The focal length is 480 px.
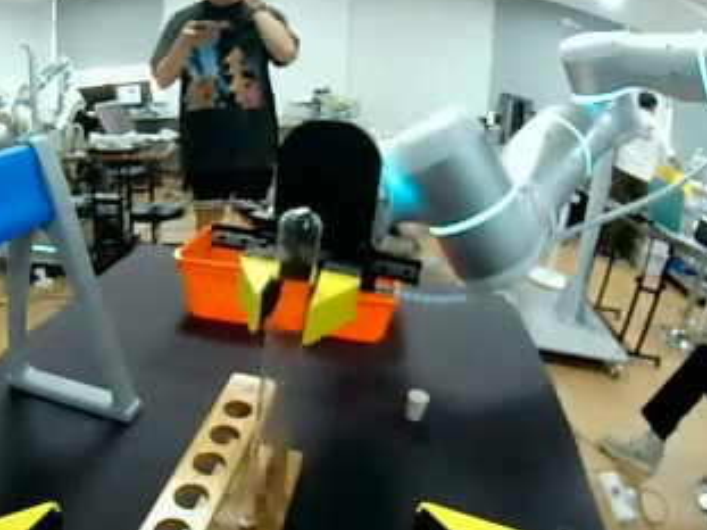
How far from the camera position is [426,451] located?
444 mm

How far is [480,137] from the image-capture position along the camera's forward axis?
1.416 ft

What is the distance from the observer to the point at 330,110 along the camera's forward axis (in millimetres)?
3986

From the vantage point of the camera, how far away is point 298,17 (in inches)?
190.09

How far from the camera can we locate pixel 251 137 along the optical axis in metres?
1.628

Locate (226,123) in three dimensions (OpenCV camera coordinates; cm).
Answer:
(-41.6, -49.6, 158.4)

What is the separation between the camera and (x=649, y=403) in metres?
1.557

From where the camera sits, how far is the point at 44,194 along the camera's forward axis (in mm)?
332

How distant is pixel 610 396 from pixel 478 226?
202.7 cm

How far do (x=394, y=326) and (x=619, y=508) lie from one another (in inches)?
51.71

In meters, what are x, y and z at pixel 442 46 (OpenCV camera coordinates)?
(1.090, -2.417, 4.956)

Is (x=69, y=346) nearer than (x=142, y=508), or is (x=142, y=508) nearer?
(x=142, y=508)

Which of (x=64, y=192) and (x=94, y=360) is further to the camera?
(x=94, y=360)

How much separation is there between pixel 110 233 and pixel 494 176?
8.800ft

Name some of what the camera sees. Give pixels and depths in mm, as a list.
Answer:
- rack (201, 528): 226 mm

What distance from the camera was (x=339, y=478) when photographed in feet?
1.286

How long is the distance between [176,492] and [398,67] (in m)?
5.367

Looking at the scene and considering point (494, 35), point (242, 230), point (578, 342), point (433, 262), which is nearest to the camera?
point (242, 230)
